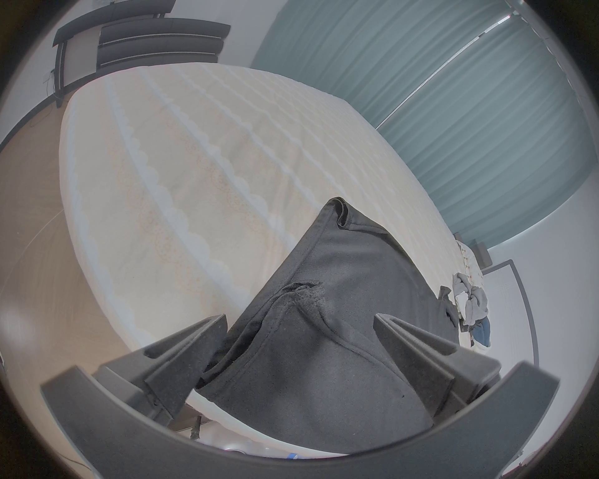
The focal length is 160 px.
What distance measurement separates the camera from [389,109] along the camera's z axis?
1.012 m

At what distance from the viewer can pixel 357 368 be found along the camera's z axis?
134 mm

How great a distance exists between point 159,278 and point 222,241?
0.058 metres

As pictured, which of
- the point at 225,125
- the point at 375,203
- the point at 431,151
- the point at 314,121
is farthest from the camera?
the point at 431,151

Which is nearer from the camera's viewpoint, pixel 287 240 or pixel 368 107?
pixel 287 240

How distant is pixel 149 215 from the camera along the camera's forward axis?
0.103 m

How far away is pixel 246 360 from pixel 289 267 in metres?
0.086

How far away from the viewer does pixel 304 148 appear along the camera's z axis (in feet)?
0.867

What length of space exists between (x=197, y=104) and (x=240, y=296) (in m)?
0.283

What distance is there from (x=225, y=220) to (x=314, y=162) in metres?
0.194

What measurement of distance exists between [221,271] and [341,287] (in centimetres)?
12.4

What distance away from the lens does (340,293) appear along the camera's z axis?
6.56 inches

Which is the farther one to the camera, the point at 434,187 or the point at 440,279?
the point at 434,187

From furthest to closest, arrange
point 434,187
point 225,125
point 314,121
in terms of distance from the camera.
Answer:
point 434,187 → point 314,121 → point 225,125

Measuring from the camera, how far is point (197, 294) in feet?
0.339

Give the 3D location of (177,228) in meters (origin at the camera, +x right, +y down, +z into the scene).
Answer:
(-0.098, -0.009, 0.113)

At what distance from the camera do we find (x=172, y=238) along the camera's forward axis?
0.353 feet

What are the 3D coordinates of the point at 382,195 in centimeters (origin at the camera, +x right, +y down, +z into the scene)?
(20.8, -10.7, 36.5)

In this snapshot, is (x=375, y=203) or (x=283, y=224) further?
(x=375, y=203)

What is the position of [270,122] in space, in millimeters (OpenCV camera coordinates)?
(-51, -210, 250)

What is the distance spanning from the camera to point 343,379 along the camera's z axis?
121mm

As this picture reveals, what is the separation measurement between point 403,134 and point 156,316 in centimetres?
169.3

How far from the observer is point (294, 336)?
121 millimetres
